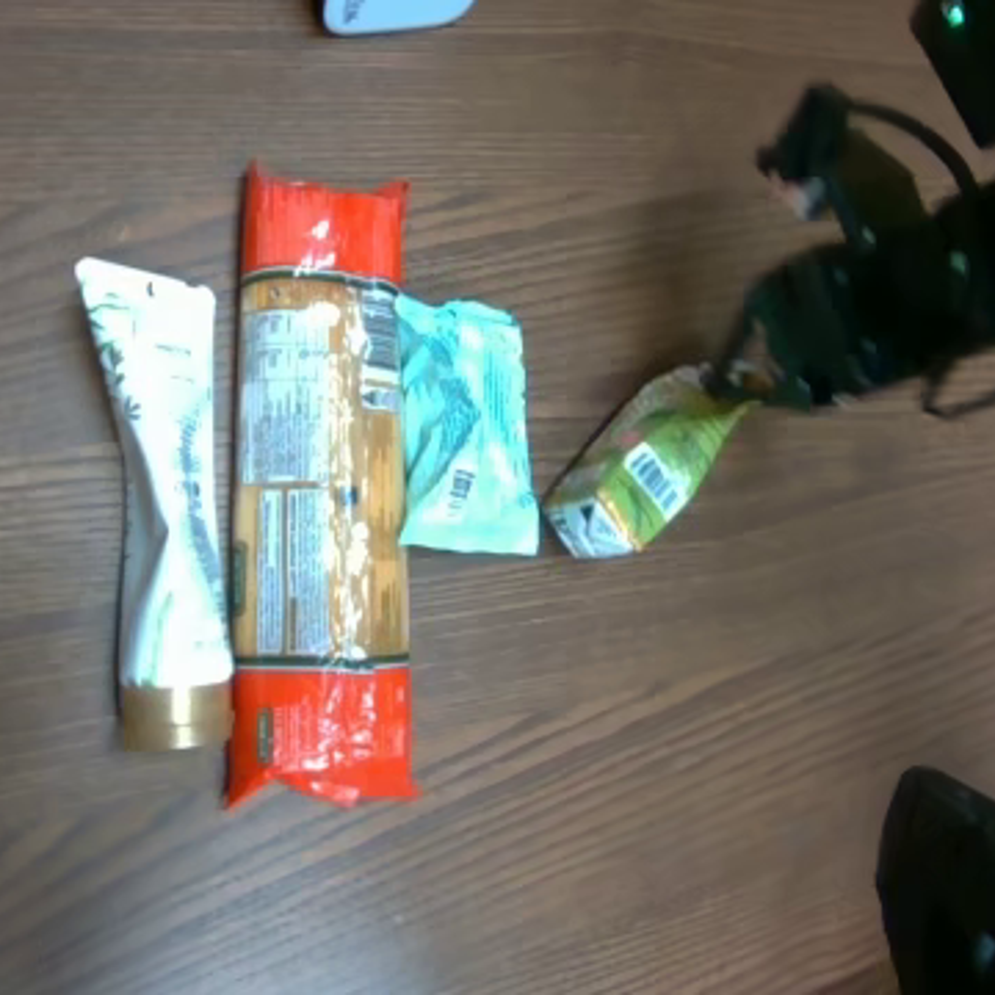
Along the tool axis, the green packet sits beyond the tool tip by thirty-three centimetres.
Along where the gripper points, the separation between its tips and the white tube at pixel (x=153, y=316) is thirty-two centimetres.
